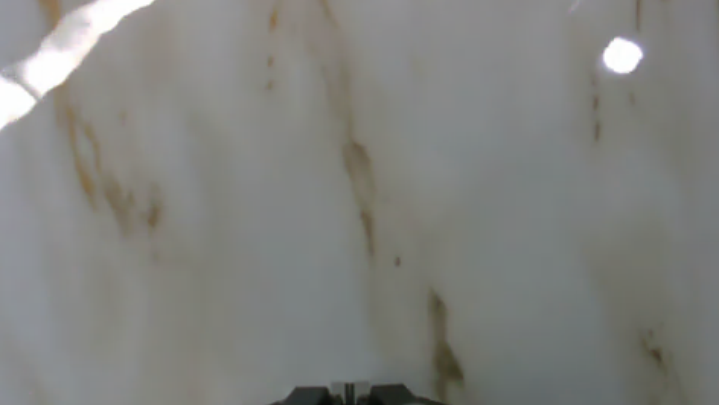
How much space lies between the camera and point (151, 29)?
0.28m

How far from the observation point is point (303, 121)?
0.28m

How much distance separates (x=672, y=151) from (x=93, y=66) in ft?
0.77

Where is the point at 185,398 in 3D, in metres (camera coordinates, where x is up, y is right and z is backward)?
(-0.078, -0.069, -0.273)

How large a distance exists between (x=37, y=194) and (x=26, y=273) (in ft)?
0.10

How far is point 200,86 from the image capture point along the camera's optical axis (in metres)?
0.28

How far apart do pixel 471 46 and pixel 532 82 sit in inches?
1.11

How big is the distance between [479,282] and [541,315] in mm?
28

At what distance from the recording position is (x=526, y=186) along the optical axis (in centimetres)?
27.2

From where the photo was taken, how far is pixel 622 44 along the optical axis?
0.27m

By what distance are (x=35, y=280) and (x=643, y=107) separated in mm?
251

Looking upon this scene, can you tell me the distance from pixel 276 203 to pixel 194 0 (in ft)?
0.29

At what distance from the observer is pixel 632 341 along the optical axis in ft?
0.88

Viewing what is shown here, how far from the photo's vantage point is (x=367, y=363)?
10.69 inches

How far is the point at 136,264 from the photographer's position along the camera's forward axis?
0.28m

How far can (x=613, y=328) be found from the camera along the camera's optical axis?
0.884ft

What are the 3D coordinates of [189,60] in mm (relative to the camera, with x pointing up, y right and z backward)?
(58, -69, -279)

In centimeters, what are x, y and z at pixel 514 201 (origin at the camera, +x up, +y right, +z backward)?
(0.0, 6.1, -27.2)
